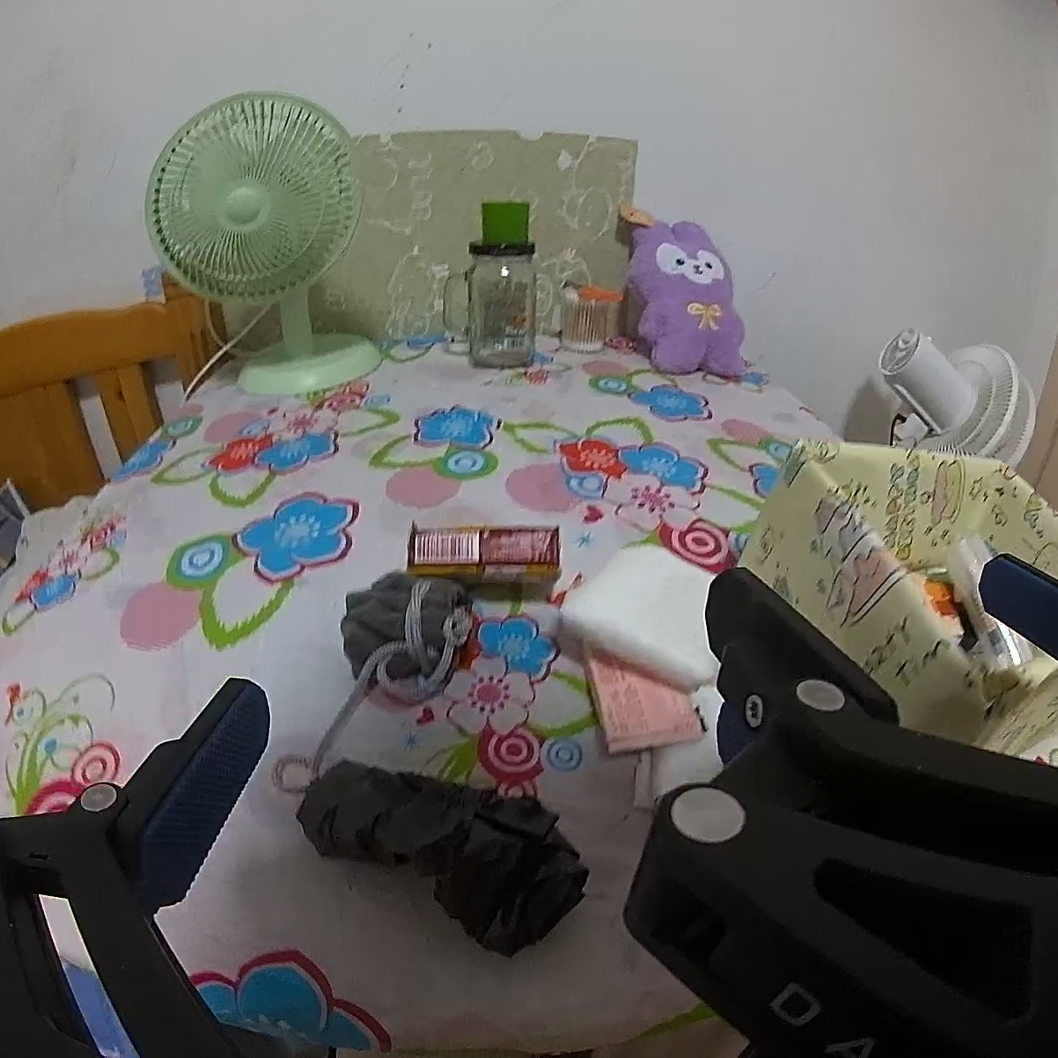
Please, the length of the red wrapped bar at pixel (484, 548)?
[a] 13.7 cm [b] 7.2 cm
b
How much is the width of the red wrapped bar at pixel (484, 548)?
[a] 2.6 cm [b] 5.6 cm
a
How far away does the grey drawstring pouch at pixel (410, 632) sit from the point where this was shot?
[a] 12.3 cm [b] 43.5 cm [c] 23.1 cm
c
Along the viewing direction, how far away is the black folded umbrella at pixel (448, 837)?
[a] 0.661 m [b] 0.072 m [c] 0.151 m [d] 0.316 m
c
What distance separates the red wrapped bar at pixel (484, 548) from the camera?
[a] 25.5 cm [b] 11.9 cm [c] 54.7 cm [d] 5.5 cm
a
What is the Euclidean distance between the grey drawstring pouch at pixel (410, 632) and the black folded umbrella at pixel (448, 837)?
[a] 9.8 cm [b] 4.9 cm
a
